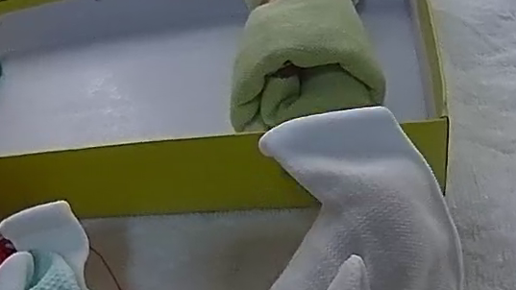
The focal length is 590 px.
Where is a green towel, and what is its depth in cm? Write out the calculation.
Pixel: (304, 51)
Endpoints: (233, 65), (368, 36)
Apparent span = √((368 - 233)² + (65 - 36)²) = 138 px
Real span ≈ 4.6 cm
Distance = focal length · real span / apparent span = 590 · 4.6 / 138 = 19.7 cm
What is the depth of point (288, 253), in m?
0.184
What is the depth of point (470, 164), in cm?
19.8
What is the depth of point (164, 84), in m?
0.257
